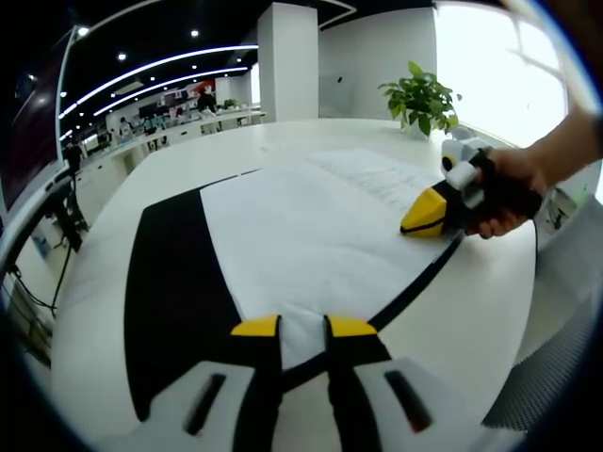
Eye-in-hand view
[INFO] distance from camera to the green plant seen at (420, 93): 61 centimeters.
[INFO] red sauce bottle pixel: No red sauce bottle in view.
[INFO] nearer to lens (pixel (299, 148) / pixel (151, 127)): Pixel (299, 148).
